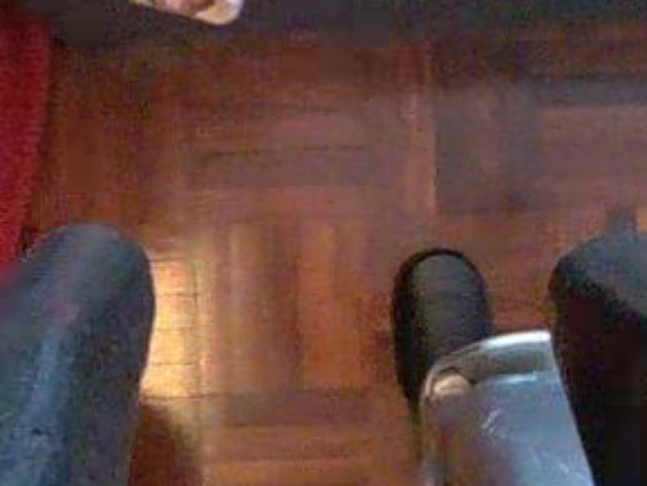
Tell me the distance from the viewpoint to the parquet floor located at (285, 182). Roughly is fine. 67 cm
Say which is more distant from the camera: pixel (74, 471) or pixel (216, 449). Pixel (216, 449)
Tell me which of pixel (594, 399) and pixel (265, 101) is more distant from the lens. Pixel (265, 101)
Camera-to-pixel (596, 267) range? Roughly is fine. 9 cm
please estimate depth for pixel (173, 258)
Roughly is fine. 68 cm
How much distance separates the camera from pixel (146, 99)? Roughly is fine. 67 cm
